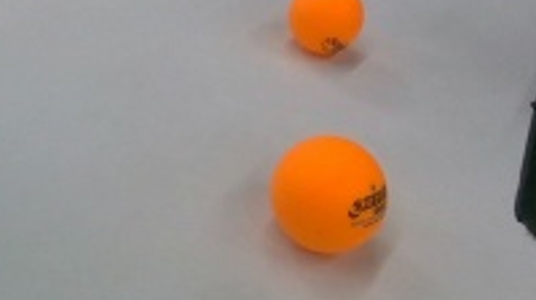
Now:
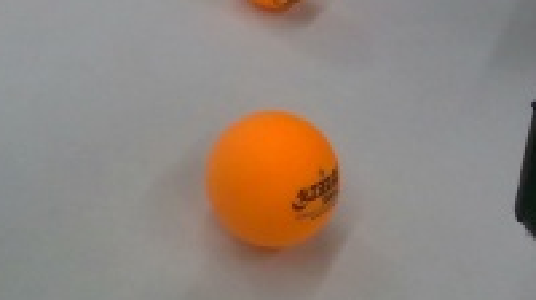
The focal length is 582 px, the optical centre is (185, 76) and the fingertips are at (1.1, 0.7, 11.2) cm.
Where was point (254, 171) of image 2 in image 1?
[315, 183]
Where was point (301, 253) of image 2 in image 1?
[353, 259]
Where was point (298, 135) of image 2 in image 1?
[352, 155]
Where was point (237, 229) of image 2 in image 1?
[297, 235]
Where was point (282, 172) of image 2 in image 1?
[340, 185]
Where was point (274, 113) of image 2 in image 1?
[330, 138]
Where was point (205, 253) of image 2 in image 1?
[266, 258]
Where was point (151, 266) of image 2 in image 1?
[220, 266]
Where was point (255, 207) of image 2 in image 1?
[316, 215]
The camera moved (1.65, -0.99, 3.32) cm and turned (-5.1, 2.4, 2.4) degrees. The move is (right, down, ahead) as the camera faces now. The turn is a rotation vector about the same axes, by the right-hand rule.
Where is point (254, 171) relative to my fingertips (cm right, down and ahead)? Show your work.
Match in image 1: (315, 183)
Lens distortion: small
Without the rotation = (315, 183) rotated by (5.1, -2.4, -2.4) degrees = (291, 125)
Shift in y = 125 − 171 = -46 px
Pixels from centre = 125 − 76 = 49 px
Depth = (focal length × move down − pixels from centre × move ahead) ÷ shift = (582 × (-0.99) − 49 × 3.32) ÷ (-46) = (-576.18 − 162.68) ÷ (-46) = -738.86 ÷ (-46) = 16.1 cm
Right of the camera = (x − centre x) × depth ÷ focal length = (254 − 185) × 16.1 ÷ 582 = 1.9 cm
Down from the camera = (y − centre y) × depth ÷ focal length = (171 − 76) × 16.1 ÷ 582 = 2.6 cm
From the fingertips = (right, down, depth) − fingertips = (1.9, 2.6, 16.1) − (1.1, 0.7, 11.2) = (0.8, 1.9, 4.9) cm
Between the fingers? no
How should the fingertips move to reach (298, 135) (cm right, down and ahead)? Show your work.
Match in image 1: (352, 155)
Lens distortion: small
Without the rotation = (352, 155) rotated by (5.1, -2.4, -2.4) degrees = (327, 96)
Shift in y = 96 − 135 = -39 px
Pixels from centre = 96 − 76 = 20 px
Depth = (focal length × move down − pixels from centre × move ahead) ÷ shift = (582 × (-0.99) − 20 × 3.32) ÷ (-39) = (-576.18 − 66.4) ÷ (-39) = -642.58 ÷ (-39) = 16.5 cm
Right of the camera = (x − centre x) × depth ÷ focal length = (298 − 185) × 16.5 ÷ 582 = 3.2 cm
Down from the camera = (y − centre y) × depth ÷ focal length = (135 − 76) × 16.5 ÷ 582 = 1.7 cm
From the fingertips = (right, down, depth) − fingertips = (3.2, 1.7, 16.5) − (1.1, 0.7, 11.2) = (2.1, 1.0, 5.3) cm
Between the fingers? no
